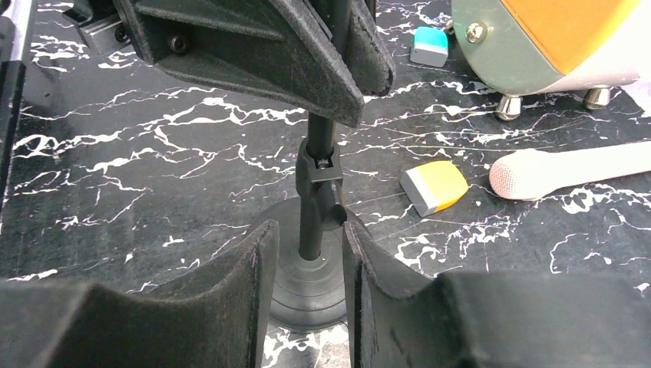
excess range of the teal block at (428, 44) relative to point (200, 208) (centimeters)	11.3
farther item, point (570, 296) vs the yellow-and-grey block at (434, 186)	yellow-and-grey block at (434, 186)
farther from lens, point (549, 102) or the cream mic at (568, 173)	point (549, 102)
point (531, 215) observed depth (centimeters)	32.2
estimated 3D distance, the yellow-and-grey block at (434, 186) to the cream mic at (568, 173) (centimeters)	13.0
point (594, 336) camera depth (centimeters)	3.1
